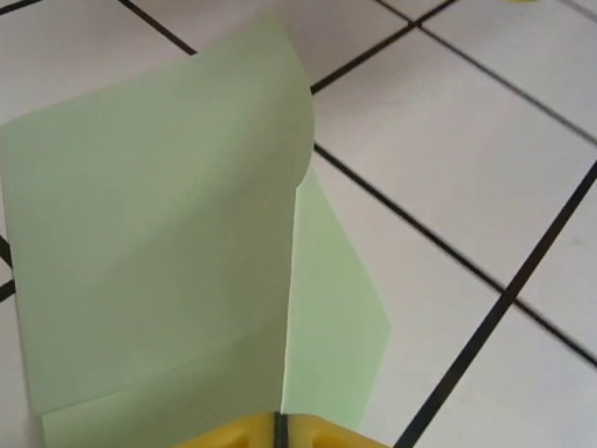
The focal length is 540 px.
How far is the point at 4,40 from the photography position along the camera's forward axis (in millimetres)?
188

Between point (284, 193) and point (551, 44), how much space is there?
6.95 inches

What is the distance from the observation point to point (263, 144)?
0.619 ft

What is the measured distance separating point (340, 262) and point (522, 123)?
11.4 cm

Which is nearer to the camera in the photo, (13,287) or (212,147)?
(13,287)

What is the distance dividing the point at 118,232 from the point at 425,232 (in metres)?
0.097

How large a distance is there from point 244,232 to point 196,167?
28mm

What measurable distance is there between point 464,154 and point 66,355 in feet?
0.509

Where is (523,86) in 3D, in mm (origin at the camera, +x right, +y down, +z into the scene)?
(99, -60, 244)

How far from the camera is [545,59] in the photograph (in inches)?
10.34

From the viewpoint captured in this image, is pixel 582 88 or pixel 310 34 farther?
pixel 582 88

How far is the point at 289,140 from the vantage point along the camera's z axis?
0.193 meters

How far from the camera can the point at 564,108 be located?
0.242m

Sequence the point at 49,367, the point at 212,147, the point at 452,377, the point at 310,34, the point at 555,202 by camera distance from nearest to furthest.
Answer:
the point at 49,367, the point at 452,377, the point at 212,147, the point at 555,202, the point at 310,34

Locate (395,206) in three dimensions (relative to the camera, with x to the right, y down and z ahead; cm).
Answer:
(3.2, -0.6, 18.4)

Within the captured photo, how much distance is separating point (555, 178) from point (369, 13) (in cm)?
11.1

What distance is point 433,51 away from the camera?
245mm

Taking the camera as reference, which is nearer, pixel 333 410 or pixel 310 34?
pixel 333 410

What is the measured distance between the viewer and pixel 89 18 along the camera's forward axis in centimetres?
20.6

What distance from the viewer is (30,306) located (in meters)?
0.134

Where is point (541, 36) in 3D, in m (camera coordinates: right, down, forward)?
(0.120, -0.093, 0.275)

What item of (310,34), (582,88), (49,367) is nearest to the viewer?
(49,367)

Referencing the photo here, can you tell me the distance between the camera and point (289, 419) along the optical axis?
8.6 centimetres
